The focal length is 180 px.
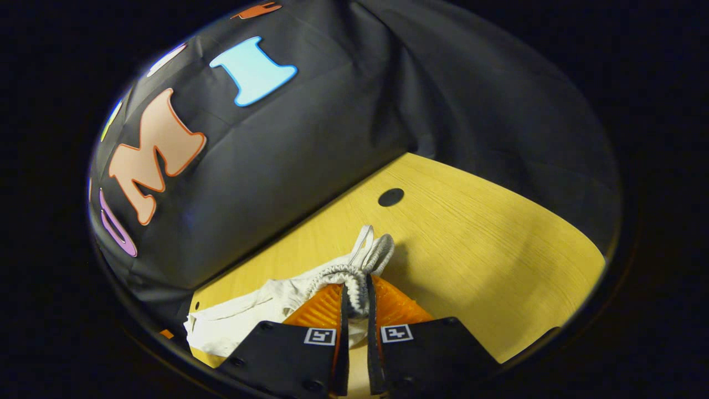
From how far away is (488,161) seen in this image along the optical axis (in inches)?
16.75

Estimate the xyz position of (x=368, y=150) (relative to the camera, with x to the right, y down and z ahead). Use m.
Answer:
(0.032, -0.145, 0.408)

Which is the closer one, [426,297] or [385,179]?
[426,297]

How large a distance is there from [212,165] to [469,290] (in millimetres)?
537

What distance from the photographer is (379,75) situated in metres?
0.334

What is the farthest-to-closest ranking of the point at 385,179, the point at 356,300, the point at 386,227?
1. the point at 385,179
2. the point at 386,227
3. the point at 356,300

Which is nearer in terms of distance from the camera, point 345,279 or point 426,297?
point 345,279

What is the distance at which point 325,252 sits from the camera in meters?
0.309

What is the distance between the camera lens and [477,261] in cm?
16.4

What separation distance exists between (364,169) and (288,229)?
0.261m

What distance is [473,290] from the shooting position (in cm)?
14.0

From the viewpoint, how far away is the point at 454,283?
0.161 meters

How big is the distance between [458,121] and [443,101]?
0.262 feet

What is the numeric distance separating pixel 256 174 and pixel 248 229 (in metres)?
0.166

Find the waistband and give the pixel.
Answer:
(354, 274)

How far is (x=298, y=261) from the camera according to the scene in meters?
0.324

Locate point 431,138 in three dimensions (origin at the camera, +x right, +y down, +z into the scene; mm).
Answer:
(221, -215, 453)

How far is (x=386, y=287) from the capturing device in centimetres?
11.1
